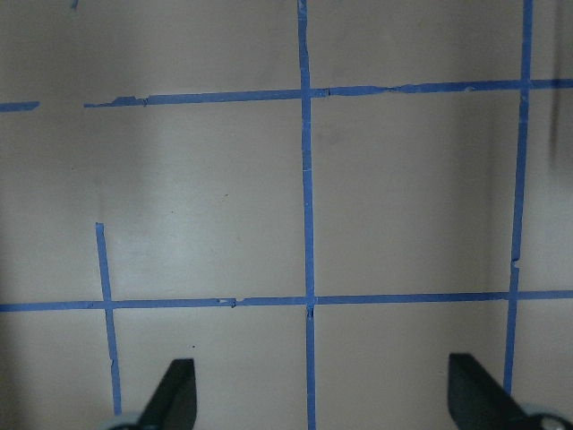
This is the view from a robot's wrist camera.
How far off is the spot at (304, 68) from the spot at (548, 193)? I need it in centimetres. 30.8 centimetres
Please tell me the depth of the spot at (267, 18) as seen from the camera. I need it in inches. 17.6 inches
